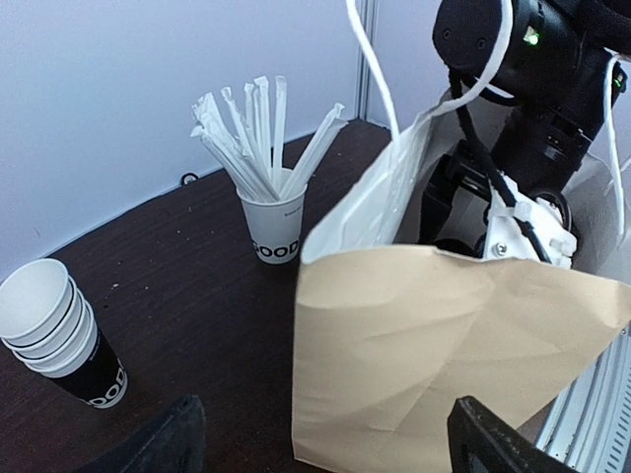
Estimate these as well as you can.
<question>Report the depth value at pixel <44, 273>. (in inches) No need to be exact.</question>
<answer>approx. 8 inches</answer>
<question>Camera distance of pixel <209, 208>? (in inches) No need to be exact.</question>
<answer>approx. 22 inches</answer>
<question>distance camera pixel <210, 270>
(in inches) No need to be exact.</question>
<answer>approx. 18 inches</answer>
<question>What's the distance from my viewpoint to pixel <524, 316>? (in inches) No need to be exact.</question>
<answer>approx. 4 inches</answer>
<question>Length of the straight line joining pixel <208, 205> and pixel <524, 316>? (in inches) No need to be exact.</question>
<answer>approx. 22 inches</answer>
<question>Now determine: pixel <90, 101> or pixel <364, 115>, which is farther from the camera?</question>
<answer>pixel <364, 115></answer>
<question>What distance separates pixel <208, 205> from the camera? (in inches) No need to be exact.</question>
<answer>approx. 22 inches</answer>
